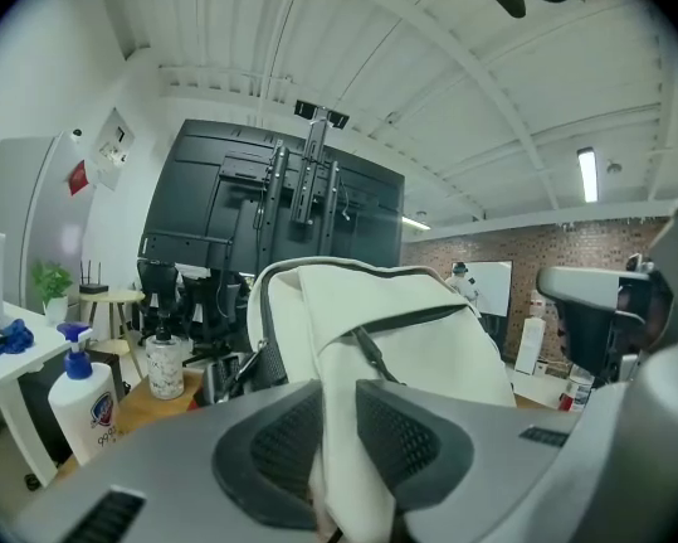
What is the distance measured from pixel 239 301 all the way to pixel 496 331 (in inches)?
151.98

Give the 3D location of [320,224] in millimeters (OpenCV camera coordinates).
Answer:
(-78, -196, 787)

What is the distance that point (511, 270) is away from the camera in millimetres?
2461

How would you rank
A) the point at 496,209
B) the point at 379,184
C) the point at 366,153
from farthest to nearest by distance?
the point at 496,209 > the point at 366,153 > the point at 379,184

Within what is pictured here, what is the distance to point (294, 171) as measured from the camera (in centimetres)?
71.9

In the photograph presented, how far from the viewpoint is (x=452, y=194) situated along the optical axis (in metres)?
3.014

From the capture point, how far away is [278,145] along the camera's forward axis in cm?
75.5

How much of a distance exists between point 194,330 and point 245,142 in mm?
1657

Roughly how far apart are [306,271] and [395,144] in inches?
111.62

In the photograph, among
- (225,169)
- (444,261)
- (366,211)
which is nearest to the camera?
(225,169)

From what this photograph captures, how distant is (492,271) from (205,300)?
402.4cm

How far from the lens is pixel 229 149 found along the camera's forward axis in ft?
2.319

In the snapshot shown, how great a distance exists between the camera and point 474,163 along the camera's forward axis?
2243 millimetres

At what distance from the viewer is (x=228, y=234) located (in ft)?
2.268

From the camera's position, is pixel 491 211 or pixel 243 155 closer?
pixel 243 155

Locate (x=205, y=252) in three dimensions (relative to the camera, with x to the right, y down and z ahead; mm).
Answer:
(-512, -79, 645)

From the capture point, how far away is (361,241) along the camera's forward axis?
0.906m

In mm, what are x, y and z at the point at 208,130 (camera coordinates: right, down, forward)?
(-606, -676, 681)

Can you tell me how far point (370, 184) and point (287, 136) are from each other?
0.474 m

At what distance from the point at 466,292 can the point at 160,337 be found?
3.915m

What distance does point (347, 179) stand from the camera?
888 millimetres

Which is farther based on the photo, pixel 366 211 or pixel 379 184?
pixel 379 184
